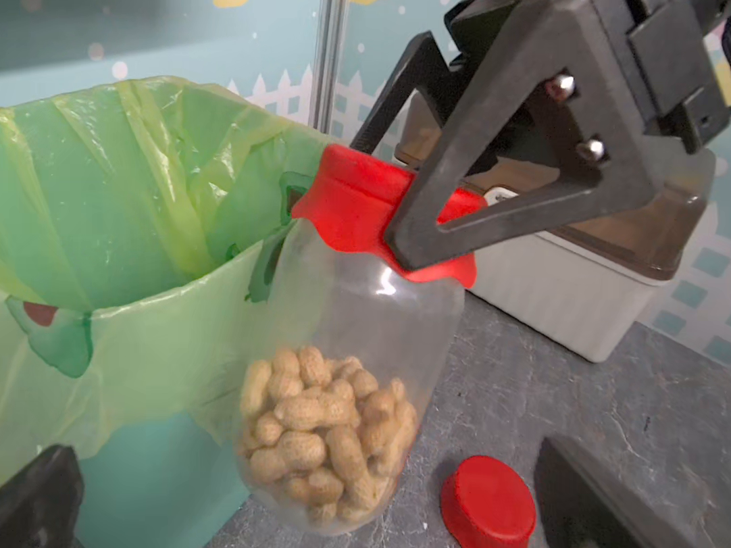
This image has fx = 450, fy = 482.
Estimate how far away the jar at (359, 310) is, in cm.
15.8
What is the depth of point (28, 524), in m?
0.081
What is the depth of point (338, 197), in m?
0.151
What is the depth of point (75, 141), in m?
0.312
